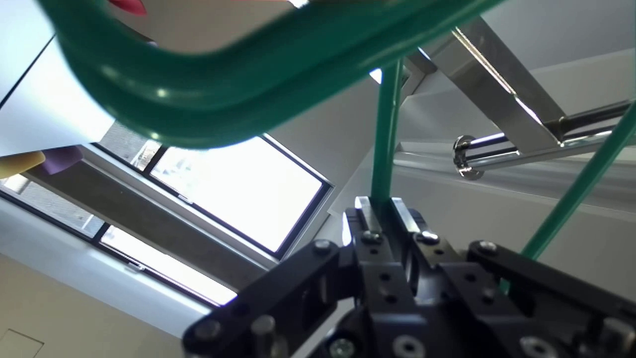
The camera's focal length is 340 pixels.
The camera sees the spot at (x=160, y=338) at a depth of 2.696 metres.
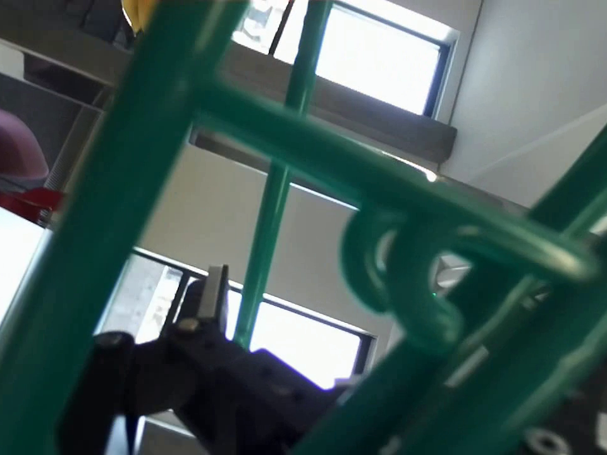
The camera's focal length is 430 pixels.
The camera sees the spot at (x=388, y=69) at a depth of 4.213 metres.
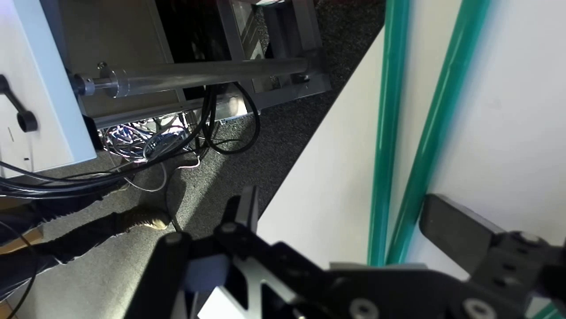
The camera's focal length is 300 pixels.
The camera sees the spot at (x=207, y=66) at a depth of 0.500 metres.
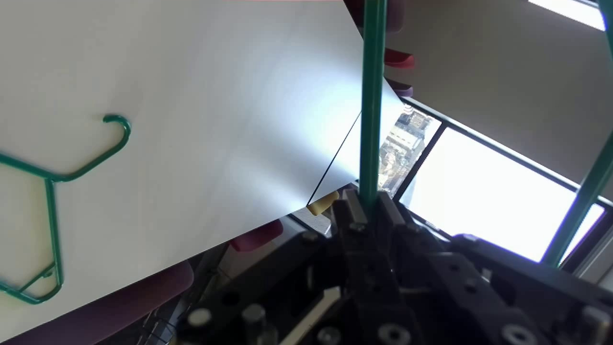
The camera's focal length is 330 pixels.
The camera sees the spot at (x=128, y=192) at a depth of 0.524 metres.
